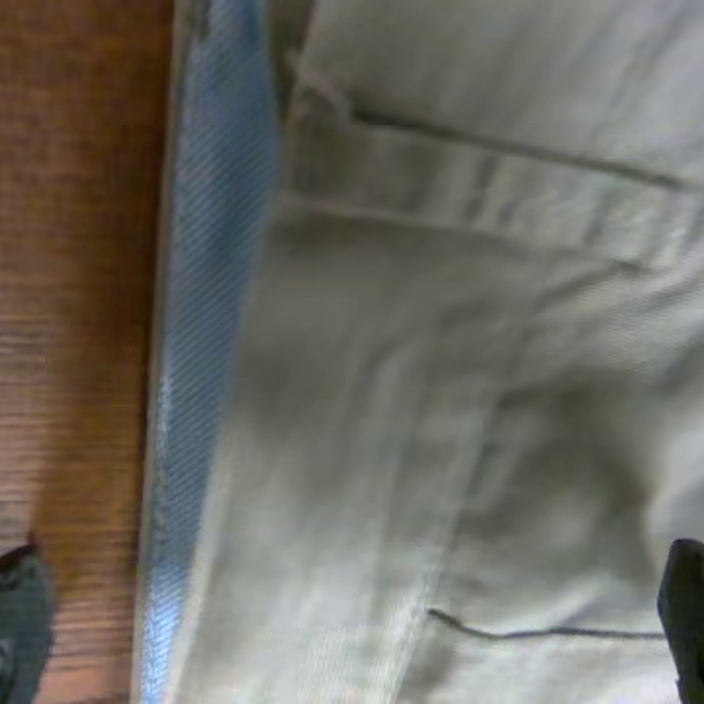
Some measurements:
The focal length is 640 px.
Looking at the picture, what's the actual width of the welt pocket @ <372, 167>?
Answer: 1.3 cm
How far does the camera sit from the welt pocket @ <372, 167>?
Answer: 9.1 cm
